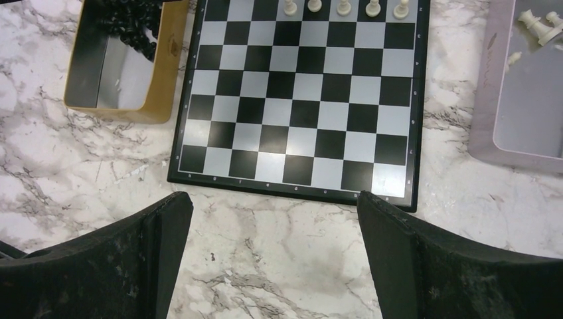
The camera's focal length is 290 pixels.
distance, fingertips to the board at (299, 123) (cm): 18.7
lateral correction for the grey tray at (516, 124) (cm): 25.0 to the right
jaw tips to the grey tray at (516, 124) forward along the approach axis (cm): 13.9
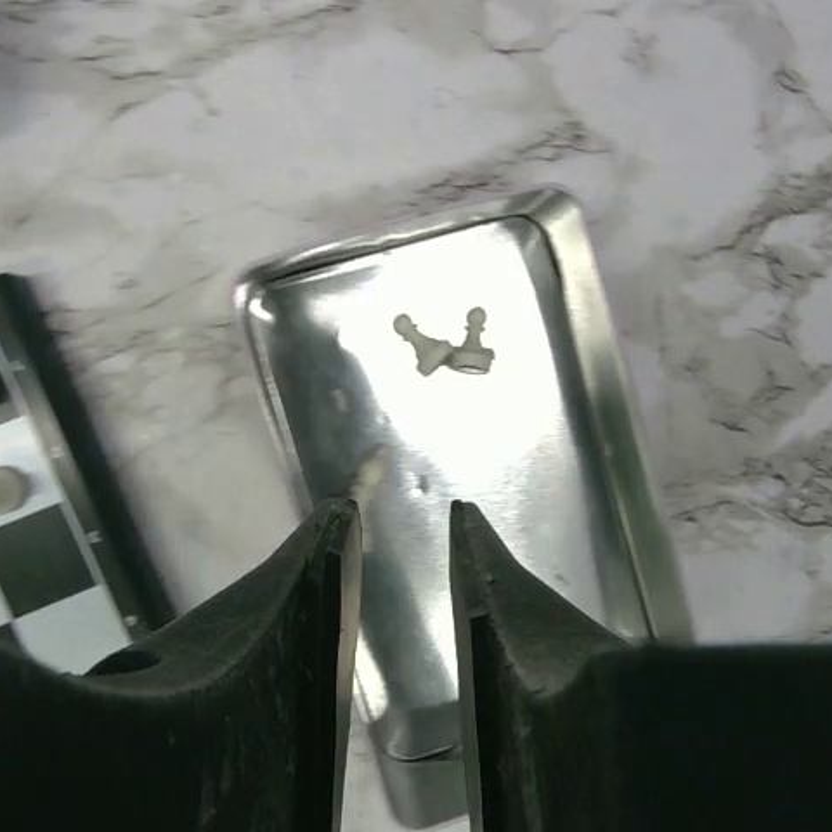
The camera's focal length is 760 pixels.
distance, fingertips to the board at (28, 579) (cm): 17.4
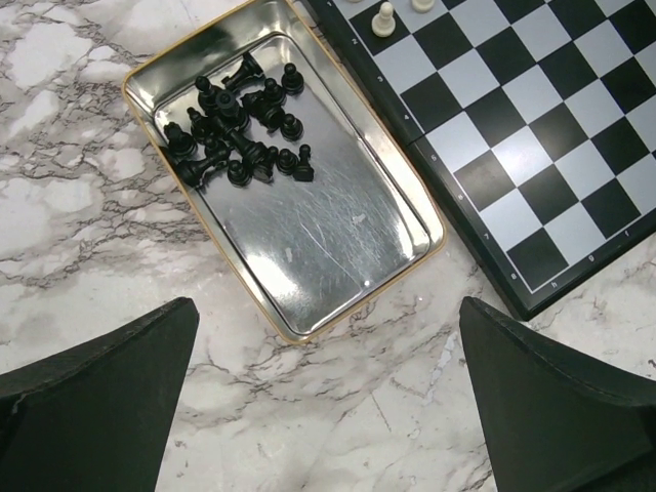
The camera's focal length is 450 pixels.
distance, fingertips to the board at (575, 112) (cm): 25.5
